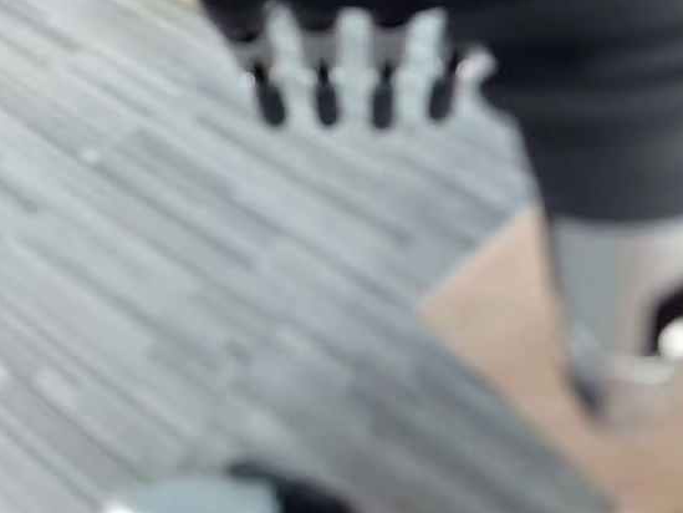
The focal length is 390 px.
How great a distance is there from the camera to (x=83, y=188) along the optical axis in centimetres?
68.6

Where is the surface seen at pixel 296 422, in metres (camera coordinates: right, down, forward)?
(-0.061, 0.229, 0.526)

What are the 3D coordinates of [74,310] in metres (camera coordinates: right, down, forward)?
(-0.387, 0.080, 0.586)

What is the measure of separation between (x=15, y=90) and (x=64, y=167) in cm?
22.1

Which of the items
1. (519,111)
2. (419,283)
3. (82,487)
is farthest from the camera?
(419,283)

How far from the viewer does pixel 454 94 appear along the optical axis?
5.11 inches

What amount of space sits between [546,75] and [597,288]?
0.07m

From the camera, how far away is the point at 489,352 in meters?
0.47

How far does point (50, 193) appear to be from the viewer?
67.7 centimetres

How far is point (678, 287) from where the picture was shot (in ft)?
0.38

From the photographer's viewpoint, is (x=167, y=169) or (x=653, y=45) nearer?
(x=653, y=45)

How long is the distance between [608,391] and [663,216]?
85mm

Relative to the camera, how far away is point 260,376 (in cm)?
55.3

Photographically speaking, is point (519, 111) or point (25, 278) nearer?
point (519, 111)

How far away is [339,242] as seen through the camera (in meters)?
0.67

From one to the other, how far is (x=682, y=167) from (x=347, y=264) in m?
0.56

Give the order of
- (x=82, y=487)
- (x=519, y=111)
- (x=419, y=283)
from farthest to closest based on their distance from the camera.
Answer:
(x=419, y=283) > (x=82, y=487) > (x=519, y=111)

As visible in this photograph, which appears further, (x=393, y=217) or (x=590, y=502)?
(x=393, y=217)

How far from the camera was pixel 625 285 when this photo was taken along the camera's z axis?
11.9cm

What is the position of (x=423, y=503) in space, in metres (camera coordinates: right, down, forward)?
(0.107, 0.323, 0.486)

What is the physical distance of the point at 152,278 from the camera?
61.7 cm

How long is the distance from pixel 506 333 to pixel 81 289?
1.966 ft

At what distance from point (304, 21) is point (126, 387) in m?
0.57
